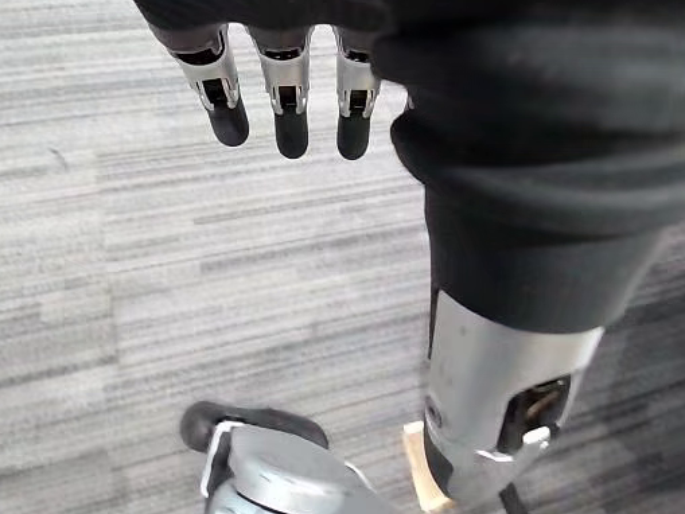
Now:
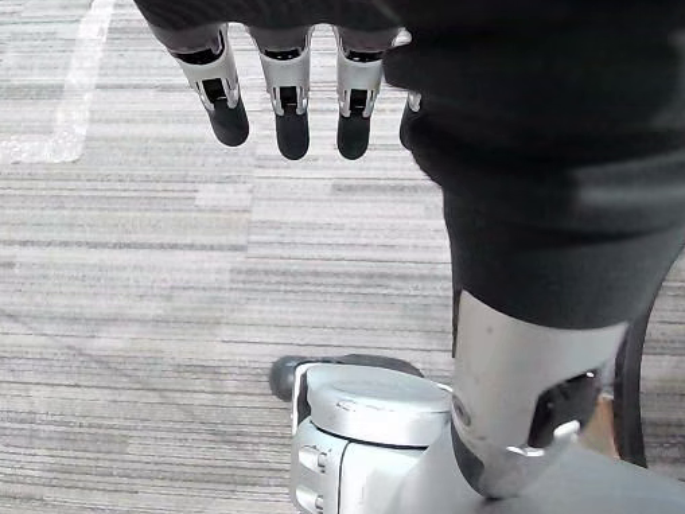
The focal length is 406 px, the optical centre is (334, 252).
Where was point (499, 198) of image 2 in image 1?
on the gripper
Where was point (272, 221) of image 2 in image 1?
[141, 319]
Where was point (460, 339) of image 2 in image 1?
on the gripper
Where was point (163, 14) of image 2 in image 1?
on the gripper
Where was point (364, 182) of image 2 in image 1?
[233, 255]
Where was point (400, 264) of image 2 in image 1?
[285, 333]
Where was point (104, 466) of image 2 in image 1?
out of view
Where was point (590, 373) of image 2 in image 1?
on the gripper
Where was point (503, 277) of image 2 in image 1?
on the gripper
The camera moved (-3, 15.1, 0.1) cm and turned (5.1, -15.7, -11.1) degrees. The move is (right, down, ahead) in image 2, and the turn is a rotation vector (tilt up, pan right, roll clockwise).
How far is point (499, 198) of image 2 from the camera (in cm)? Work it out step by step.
Same point in image 1: it moves with the camera, so can't triangulate
Depth ~ 5.9 cm
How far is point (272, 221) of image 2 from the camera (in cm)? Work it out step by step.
Same point in image 1: (141, 319)
Lens distortion: small
Without the rotation = (141, 319) rotated by (-5.1, 15.7, 11.1) degrees = (251, 324)
Disparity in y = 324 - 221 = 103 px
Pixels from centre = 324 - 252 = 72 px
Depth = (focal length * move down - pixels from centre * move ahead) / disparity = (406 * 15.1 - 72 * 0.1) / 103 = (6130.6 - 7.2) / 103 = 6123.4 / 103 = 59.5 cm
